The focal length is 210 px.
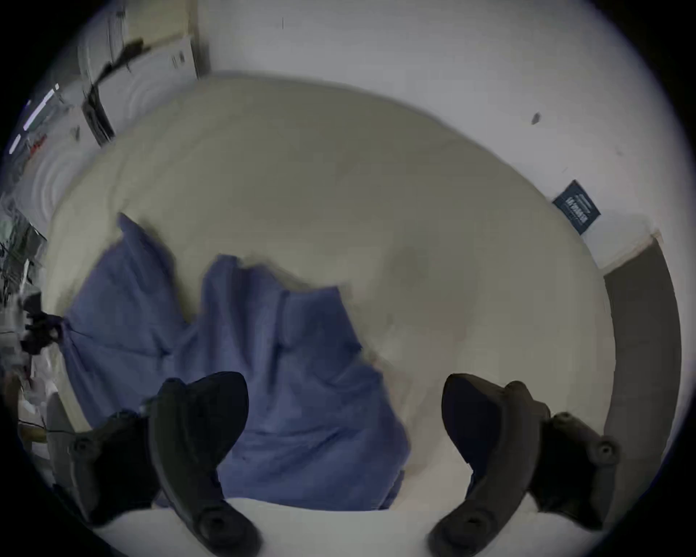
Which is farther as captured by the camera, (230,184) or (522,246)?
(522,246)

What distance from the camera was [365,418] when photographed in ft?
0.578

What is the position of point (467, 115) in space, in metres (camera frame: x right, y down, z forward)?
(0.364, -0.499, 0.427)

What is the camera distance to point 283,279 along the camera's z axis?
20.7 cm

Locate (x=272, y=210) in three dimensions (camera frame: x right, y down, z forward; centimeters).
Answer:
(-9.6, -8.7, 24.0)

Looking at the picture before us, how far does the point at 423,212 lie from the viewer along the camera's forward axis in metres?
0.271

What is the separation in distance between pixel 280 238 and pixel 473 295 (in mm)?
246

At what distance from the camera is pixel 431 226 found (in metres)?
0.263

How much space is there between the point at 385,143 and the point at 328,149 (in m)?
0.119

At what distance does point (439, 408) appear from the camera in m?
0.173

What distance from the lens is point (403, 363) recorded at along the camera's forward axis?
0.189 meters

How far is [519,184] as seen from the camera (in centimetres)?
38.7

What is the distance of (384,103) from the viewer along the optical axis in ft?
1.488

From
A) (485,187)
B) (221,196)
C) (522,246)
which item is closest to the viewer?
(221,196)

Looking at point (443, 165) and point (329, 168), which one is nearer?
point (329, 168)

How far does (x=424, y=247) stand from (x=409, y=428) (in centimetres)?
20.8

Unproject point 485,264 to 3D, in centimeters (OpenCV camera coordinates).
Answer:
(19.5, -2.0, 25.1)

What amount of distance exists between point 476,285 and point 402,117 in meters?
0.467

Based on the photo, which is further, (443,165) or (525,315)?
(443,165)

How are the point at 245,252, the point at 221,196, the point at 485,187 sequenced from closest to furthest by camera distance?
the point at 245,252 → the point at 221,196 → the point at 485,187

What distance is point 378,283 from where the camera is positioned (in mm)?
219

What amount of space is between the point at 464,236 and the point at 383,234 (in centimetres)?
12.7

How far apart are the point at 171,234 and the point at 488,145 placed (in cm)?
81.5
